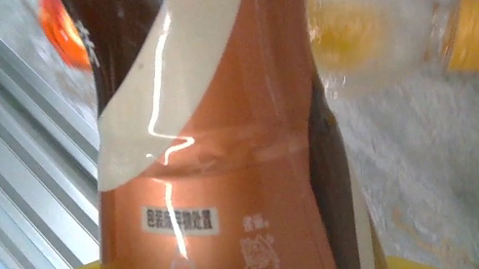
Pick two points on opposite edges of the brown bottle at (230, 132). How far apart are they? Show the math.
True span ≈ 4.0 cm
Edge pixels: (100, 150), (333, 118)
Apparent span = √((333 - 100)² + (150 - 118)²) = 235 px
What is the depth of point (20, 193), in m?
0.270
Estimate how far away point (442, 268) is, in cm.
18.9
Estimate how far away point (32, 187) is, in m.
0.266
